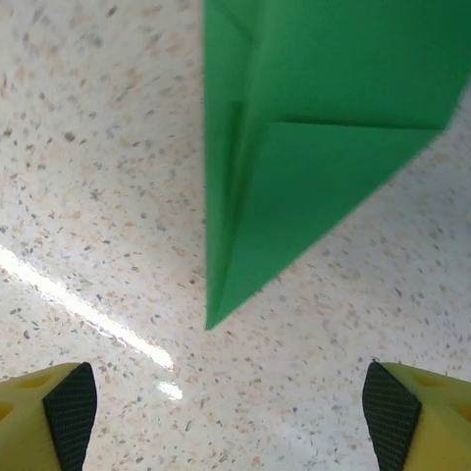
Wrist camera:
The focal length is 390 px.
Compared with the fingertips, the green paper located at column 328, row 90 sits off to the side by 3.3 cm right.
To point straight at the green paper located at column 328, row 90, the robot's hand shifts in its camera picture up.
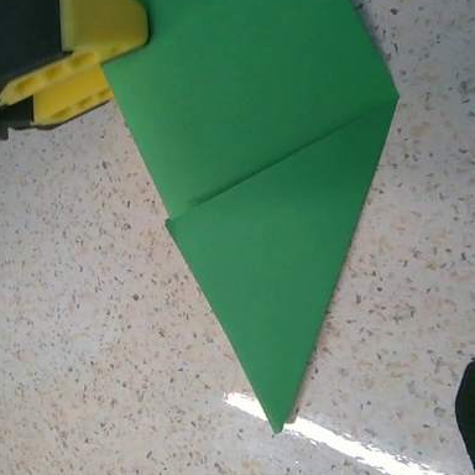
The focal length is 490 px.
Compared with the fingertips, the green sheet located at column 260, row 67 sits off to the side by 1.6 cm right.
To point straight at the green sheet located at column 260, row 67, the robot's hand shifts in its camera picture up.
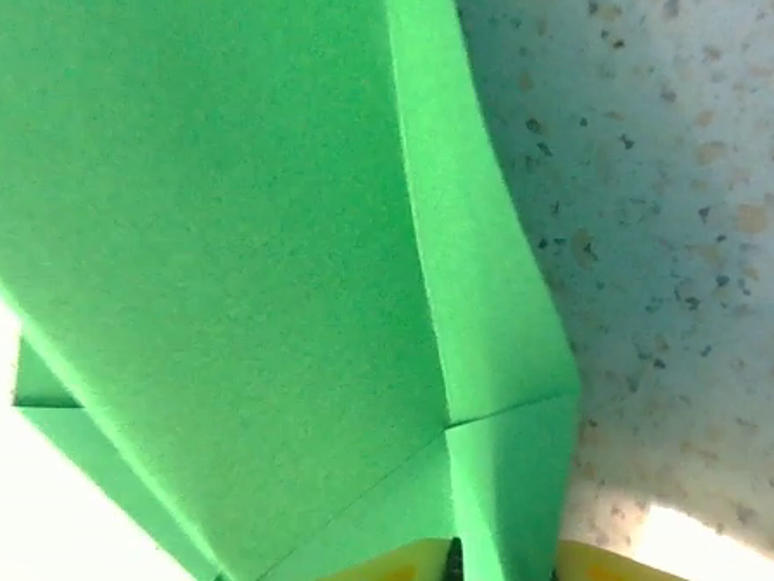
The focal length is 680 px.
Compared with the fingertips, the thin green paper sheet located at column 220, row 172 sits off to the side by 3.4 cm left.
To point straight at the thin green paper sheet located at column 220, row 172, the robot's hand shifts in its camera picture up.
